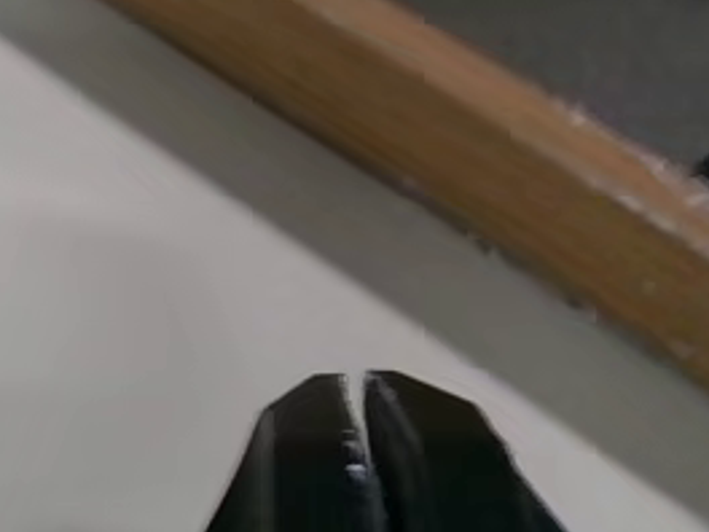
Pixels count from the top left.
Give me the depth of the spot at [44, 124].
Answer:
157 millimetres
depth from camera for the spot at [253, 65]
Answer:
157 millimetres
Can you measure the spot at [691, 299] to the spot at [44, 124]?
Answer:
94 millimetres
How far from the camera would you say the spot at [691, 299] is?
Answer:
138 millimetres
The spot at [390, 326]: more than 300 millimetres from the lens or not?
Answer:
no
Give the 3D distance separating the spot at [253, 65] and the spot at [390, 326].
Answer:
44 millimetres
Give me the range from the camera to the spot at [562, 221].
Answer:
143 millimetres
